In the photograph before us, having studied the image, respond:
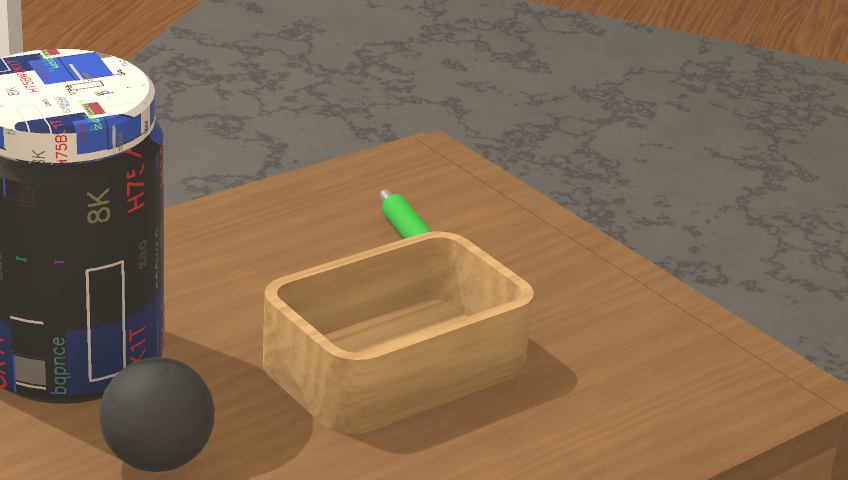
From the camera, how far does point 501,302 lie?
71.1 centimetres

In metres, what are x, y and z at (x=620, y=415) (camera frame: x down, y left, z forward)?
(0.066, -0.074, 0.685)

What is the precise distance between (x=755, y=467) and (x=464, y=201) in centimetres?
20.9

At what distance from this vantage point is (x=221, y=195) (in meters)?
0.812

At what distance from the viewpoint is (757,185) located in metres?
1.493

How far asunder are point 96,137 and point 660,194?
905mm

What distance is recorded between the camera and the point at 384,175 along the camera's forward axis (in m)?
0.839

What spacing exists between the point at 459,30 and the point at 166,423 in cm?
115.1

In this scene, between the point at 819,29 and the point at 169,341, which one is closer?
the point at 169,341

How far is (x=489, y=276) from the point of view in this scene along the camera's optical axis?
2.339ft

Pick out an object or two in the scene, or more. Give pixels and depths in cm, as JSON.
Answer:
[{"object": "jar", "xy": [78, 223], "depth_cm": 62.4}, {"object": "tray", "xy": [388, 313], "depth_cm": 73.0}]

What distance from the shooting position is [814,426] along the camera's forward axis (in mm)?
688

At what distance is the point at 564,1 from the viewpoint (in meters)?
3.406

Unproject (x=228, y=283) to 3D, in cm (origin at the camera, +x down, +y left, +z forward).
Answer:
(1.8, 8.1, 74.8)

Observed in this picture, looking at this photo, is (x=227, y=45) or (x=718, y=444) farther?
(x=227, y=45)

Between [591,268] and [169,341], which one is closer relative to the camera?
[169,341]

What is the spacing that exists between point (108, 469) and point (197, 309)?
0.109m

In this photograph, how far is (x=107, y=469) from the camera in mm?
636
